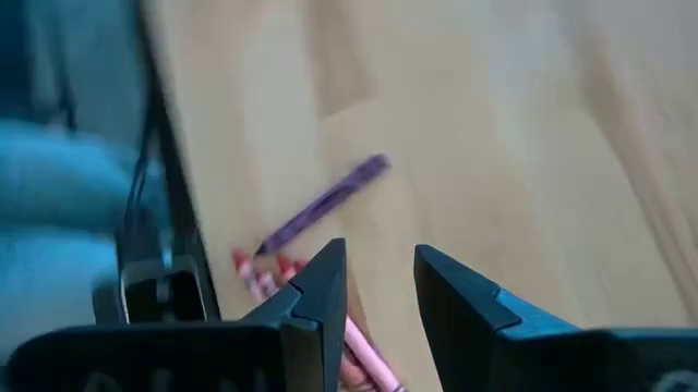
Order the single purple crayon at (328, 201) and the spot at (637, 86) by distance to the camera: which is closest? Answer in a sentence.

Weighing the single purple crayon at (328, 201) against the spot at (637, 86) for camera distance, the nearer is the spot at (637, 86).

